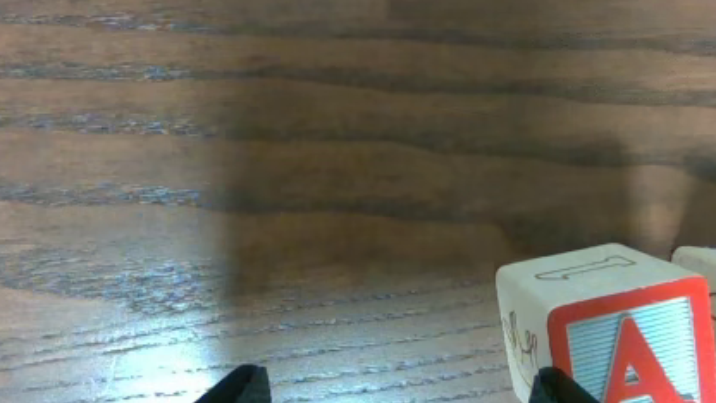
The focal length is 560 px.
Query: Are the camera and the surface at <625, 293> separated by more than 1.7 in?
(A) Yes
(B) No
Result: (A) Yes
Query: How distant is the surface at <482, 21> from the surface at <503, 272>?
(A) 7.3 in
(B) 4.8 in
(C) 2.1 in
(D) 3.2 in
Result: (C) 2.1 in
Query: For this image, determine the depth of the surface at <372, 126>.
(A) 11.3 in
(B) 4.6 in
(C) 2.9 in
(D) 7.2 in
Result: (B) 4.6 in
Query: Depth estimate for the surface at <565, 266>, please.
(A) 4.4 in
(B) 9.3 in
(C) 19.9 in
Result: (A) 4.4 in
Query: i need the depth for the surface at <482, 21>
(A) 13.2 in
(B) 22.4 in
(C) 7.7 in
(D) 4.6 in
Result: (D) 4.6 in
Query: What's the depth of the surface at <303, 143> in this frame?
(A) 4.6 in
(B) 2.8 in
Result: (A) 4.6 in
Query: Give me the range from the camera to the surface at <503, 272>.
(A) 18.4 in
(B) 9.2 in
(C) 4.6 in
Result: (C) 4.6 in
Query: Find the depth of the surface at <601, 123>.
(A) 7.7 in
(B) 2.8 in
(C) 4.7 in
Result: (C) 4.7 in
